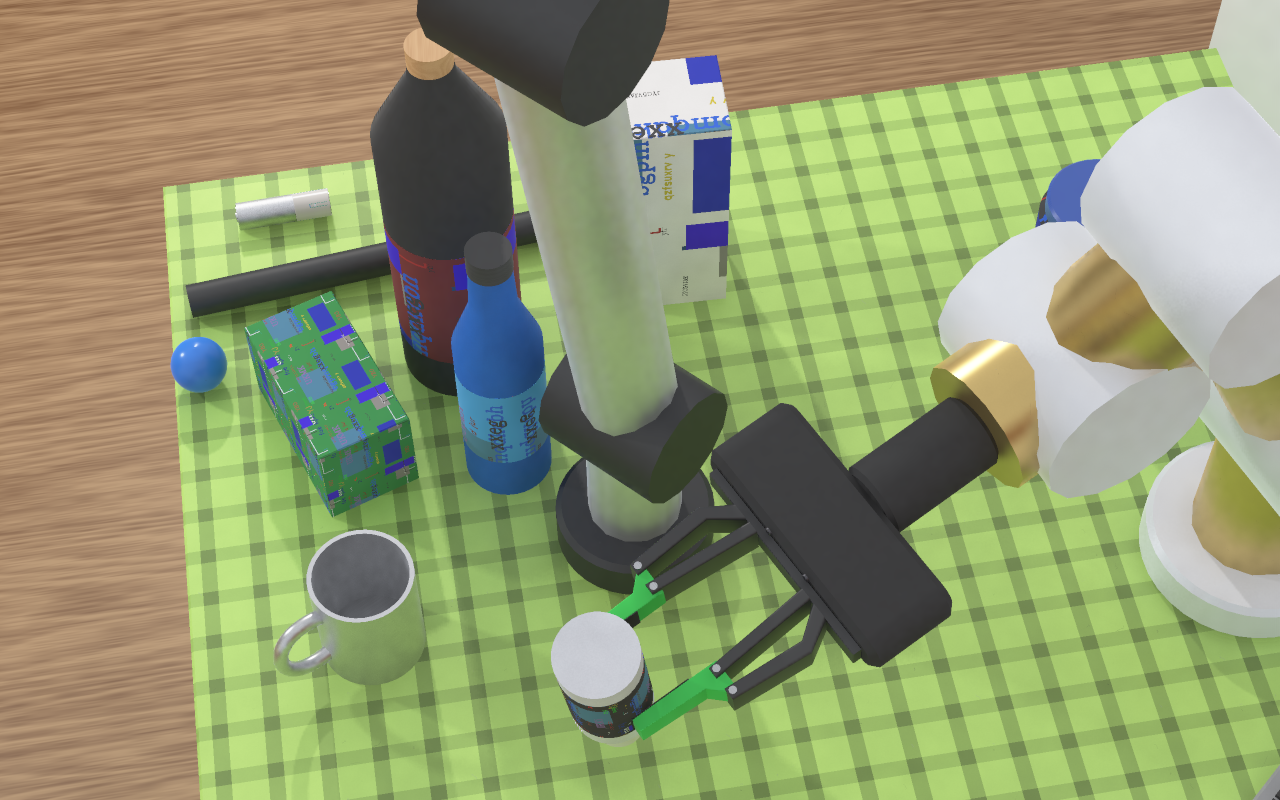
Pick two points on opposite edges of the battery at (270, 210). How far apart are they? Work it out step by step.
Actual size ≈ 7.0 cm
Opposite edges: (236, 217), (329, 201)
Apparent size = √((329 - 236)² + (217 - 201)²) = 94 px
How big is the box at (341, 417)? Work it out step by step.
Actual size ≈ 14.5 cm
Opposite edges: (282, 312), (384, 493)
Apparent size = √((384 - 282)² + (493 - 312)²) = 208 px
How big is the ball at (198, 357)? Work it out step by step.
Actual size ≈ 3.9 cm
Opposite edges: (198, 337), (198, 392)
Apparent size = 392 - 337 = 55 px
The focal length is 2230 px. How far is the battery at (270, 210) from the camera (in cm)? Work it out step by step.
Distance from the camera = focal length × actual size / apparent size = 2230 × 7.0 / 94 = 166.1 cm
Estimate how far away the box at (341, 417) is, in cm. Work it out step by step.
Distance from the camera = focal length × actual size / apparent size = 2230 × 14.5 / 208 = 155.5 cm
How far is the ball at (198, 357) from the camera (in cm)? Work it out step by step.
Distance from the camera = focal length × actual size / apparent size = 2230 × 3.9 / 55 = 158.1 cm
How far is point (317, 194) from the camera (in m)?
1.684
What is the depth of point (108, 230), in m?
2.678
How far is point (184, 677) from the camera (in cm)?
232.7
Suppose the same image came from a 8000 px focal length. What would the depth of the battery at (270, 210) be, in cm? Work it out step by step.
Distance from the camera = focal length × actual size / apparent size = 8000 × 7.0 / 94 = 595.7 cm
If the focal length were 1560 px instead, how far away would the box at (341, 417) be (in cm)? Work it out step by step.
Distance from the camera = focal length × actual size / apparent size = 1560 × 14.5 / 208 = 108.8 cm
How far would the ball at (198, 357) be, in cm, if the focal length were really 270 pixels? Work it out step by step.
Distance from the camera = focal length × actual size / apparent size = 270 × 3.9 / 55 = 19.1 cm
